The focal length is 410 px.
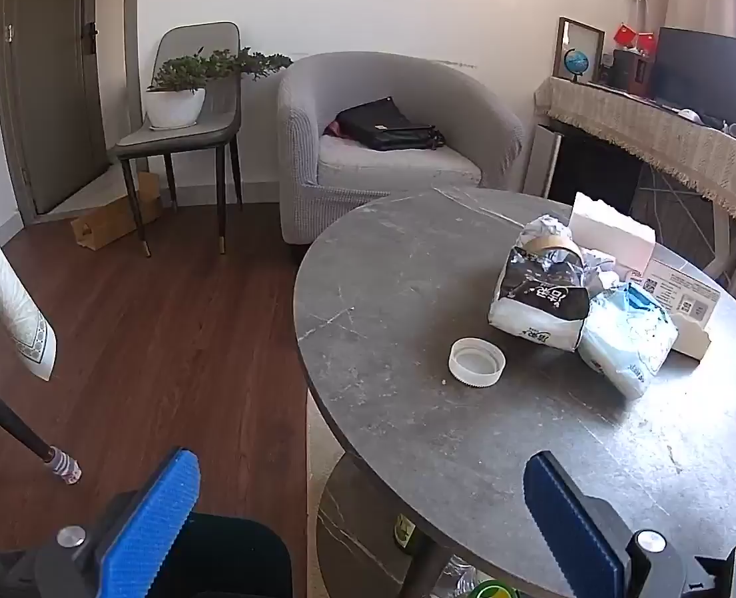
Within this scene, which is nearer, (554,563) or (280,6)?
(554,563)

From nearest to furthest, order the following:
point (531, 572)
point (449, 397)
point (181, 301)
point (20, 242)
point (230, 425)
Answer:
point (531, 572) → point (449, 397) → point (230, 425) → point (181, 301) → point (20, 242)

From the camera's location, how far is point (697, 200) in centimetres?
119.1

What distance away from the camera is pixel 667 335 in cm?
21.1

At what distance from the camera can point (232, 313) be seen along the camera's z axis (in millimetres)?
1095

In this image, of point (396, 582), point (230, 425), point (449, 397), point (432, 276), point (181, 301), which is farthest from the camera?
point (181, 301)

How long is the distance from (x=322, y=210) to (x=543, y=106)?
1163 mm

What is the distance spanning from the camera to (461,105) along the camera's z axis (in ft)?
4.038

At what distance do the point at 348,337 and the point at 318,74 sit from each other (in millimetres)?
1302

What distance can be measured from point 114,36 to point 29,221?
4.331 feet

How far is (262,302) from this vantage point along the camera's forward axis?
1.149 m

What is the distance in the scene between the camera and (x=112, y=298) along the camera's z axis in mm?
1128

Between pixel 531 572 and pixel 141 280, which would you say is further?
pixel 141 280

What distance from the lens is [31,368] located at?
451 mm

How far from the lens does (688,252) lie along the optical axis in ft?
4.136

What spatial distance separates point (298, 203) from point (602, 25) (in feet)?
5.325

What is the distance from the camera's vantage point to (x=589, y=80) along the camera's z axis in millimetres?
1470

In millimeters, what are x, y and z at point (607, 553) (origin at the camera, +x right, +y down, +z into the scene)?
(49, 49, 60)

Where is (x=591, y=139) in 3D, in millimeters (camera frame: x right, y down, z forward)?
(898, -664, 1393)

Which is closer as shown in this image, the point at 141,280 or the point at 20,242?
the point at 141,280

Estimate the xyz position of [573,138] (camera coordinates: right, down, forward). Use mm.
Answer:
(818, -655, 1401)

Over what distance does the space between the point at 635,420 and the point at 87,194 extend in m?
2.608

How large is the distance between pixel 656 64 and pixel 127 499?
2.114m
